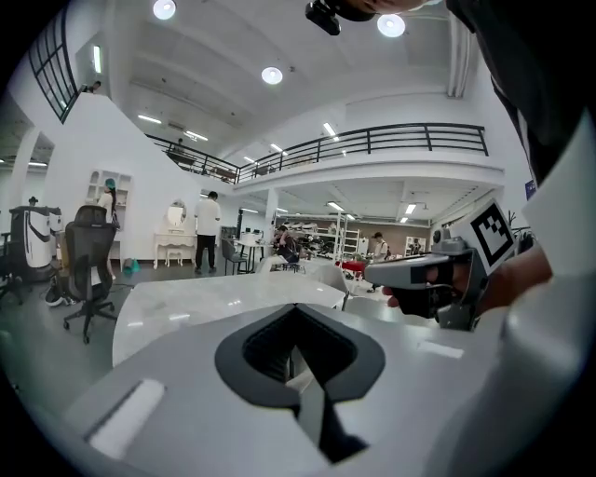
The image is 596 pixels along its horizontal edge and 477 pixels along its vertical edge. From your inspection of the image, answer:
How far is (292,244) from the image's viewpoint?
302.5cm

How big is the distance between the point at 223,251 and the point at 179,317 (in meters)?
2.41

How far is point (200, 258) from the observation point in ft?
9.13

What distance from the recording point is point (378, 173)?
2359 millimetres

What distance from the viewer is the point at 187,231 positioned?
9.480 ft

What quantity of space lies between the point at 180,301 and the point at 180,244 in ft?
9.74

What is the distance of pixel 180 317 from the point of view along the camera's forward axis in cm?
41.2

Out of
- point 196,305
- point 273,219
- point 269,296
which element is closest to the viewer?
point 196,305

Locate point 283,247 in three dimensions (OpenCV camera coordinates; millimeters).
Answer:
(-216, 218, 2999)

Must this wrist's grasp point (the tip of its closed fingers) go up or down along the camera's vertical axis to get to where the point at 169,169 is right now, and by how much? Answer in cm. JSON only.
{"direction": "up", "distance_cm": 159.3}

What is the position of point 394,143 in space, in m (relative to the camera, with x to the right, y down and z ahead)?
(2.198, -2.039, 2.337)

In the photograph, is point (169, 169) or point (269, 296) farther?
point (169, 169)

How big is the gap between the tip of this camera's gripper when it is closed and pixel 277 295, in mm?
742

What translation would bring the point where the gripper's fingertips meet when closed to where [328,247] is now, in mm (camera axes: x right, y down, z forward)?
(791, 181, 3063)

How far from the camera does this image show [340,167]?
109.18 inches

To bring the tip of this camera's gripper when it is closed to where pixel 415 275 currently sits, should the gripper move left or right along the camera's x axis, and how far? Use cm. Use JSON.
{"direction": "right", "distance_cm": 12.2}

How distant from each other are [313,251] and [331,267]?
5.700ft

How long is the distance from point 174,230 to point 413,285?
3761 mm

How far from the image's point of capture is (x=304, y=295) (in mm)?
837

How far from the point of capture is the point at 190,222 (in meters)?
2.94

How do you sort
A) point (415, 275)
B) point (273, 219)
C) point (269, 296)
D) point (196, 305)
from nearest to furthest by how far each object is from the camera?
point (415, 275)
point (196, 305)
point (269, 296)
point (273, 219)

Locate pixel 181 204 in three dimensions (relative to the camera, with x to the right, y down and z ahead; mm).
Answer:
(-2620, -765, 2723)

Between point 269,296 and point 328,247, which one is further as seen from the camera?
point 328,247

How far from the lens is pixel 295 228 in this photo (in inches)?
139.37

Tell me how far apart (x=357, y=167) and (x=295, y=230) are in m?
2.03

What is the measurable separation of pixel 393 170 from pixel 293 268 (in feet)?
9.54

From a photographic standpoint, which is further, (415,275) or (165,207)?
(165,207)
